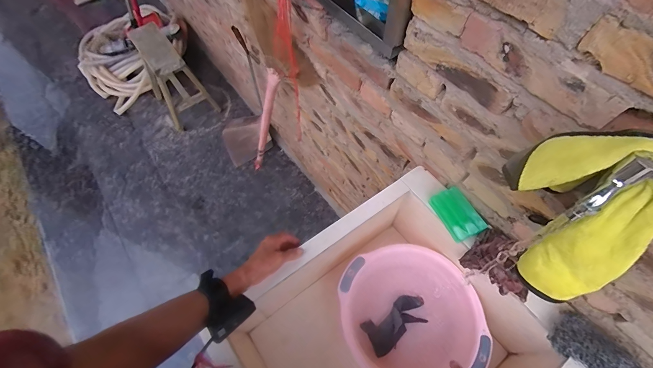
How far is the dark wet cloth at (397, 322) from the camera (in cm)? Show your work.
Endpoints: (369, 339), (424, 301)
True size: about 15.4 cm
Size in pixels = sqrt((424 - 369)^2 + (339 - 301)^2) = 67 px
Focal length: about 300 px
Distance from the camera = focal length * true size / size in pixels = 300 * 15.4 / 67 = 69.0 cm
